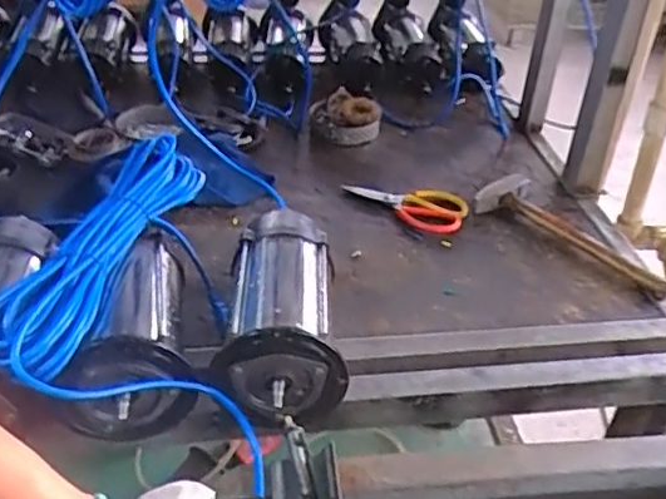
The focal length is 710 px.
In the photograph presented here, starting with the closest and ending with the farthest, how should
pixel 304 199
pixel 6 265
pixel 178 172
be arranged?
pixel 6 265
pixel 178 172
pixel 304 199

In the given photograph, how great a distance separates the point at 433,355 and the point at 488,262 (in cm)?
22.2

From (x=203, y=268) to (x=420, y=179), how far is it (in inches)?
20.89

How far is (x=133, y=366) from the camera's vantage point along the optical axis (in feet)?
2.276

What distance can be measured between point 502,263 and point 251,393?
1.487 feet

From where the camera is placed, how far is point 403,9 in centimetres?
149.8

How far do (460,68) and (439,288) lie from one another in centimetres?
59.9

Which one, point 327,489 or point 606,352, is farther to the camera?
point 606,352

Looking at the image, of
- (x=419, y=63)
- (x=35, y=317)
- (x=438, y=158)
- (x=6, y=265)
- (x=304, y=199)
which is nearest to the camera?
(x=35, y=317)

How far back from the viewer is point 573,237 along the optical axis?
1062mm

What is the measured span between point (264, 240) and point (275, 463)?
0.885ft

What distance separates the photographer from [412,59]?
1.440 meters

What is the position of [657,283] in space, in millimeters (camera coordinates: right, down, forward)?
(446, 47, 956)

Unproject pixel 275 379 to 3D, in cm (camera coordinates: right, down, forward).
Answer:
(-5.9, 13.2, 72.3)

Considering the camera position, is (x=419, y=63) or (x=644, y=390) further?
(x=419, y=63)

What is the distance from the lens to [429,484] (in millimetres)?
719

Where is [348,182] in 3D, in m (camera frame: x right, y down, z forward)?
(0.025, -0.112, 1.181)

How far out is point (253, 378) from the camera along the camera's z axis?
0.730 metres

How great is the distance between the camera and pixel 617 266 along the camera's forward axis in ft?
3.321

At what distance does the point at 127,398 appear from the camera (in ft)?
2.273

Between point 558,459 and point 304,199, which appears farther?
point 304,199

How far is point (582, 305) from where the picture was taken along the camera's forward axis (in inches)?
37.39

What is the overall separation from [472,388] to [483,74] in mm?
772
